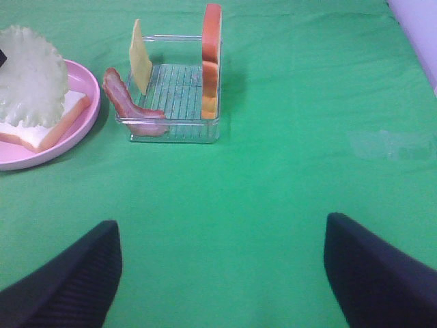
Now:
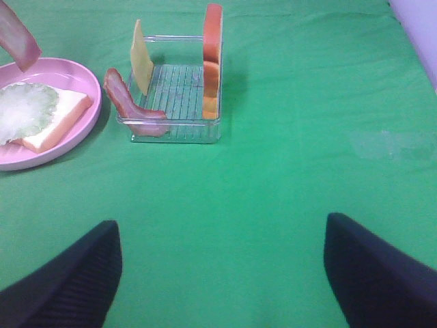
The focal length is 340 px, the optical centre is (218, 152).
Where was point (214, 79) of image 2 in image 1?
[213, 79]
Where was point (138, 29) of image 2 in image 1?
[137, 29]
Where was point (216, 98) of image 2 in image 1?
[215, 98]
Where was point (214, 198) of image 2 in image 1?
[214, 198]
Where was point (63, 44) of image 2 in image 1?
[61, 43]
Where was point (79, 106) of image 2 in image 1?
[78, 105]
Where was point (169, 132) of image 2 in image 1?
[168, 131]
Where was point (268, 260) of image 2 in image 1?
[267, 259]
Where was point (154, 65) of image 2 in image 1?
[153, 64]
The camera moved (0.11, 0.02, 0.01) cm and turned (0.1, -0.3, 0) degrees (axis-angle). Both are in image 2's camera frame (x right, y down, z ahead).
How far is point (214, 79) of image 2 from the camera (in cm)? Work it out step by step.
In image 1: (213, 79)
Lens distortion: small
Without the rotation = (213, 79) rotated by (-0.1, 0.3, 0) degrees = (215, 80)
Shift in x = 215 − 214 = 1 px, too small to triangulate
Estimated depth ≈ 44.2 cm
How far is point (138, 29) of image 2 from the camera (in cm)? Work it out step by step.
In image 1: (137, 29)
Lens distortion: small
Without the rotation = (137, 29) rotated by (-0.1, 0.3, 0) degrees = (139, 30)
Shift in x = 139 − 138 = 1 px, too small to triangulate
Estimated depth ≈ 51.6 cm
